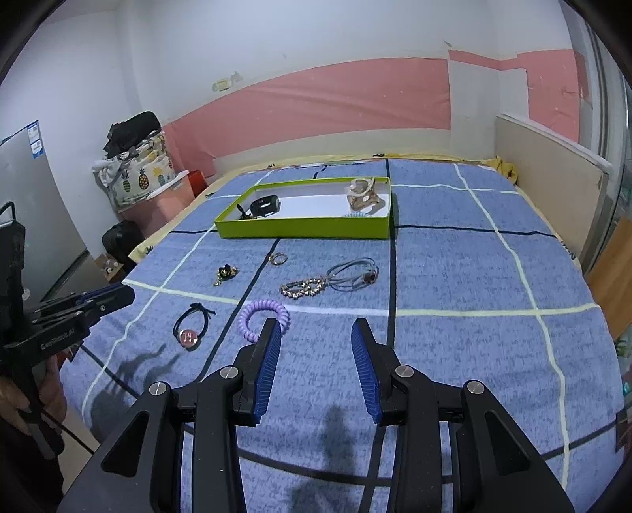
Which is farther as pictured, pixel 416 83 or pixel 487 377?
pixel 416 83

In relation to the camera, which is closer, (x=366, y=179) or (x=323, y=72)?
(x=366, y=179)

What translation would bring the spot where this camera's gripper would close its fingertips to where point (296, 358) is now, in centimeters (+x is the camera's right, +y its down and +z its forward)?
(-1.7, 4.4, 7.2)

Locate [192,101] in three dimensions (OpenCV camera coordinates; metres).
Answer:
(-0.957, -1.279, 1.398)

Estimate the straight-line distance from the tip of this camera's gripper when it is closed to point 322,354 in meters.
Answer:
0.082

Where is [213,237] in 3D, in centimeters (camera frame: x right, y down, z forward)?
(-18.0, -4.9, 40.4)

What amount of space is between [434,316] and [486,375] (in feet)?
0.254

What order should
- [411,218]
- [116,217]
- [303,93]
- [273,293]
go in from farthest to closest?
[116,217] → [303,93] → [411,218] → [273,293]

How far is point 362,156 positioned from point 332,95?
1.445ft

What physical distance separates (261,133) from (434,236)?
1581 millimetres

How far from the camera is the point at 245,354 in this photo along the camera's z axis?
0.089m

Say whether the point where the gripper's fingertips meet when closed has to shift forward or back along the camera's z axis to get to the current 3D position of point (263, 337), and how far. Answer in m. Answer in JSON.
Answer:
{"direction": "back", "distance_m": 0.030}

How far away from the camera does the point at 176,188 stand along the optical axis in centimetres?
135.5

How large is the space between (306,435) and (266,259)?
229 mm

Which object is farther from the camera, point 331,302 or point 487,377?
point 331,302

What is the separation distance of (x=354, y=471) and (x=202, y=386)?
4.91 inches

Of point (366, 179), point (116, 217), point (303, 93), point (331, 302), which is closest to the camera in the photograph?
point (331, 302)

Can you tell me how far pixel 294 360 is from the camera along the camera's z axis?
19.9 centimetres

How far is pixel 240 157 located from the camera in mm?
1657

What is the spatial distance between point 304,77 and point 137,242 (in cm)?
151.5

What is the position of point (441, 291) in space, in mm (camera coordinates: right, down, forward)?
(132, 27, 228)

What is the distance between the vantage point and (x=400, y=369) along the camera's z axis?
7.7 centimetres

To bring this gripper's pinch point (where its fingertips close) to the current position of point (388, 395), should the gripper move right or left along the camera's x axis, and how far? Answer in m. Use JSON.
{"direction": "right", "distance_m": 0.023}

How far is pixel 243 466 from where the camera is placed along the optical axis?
0.409ft

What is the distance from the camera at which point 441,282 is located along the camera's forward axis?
237mm

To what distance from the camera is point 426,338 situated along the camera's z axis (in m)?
0.191

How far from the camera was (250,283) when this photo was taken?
0.950ft
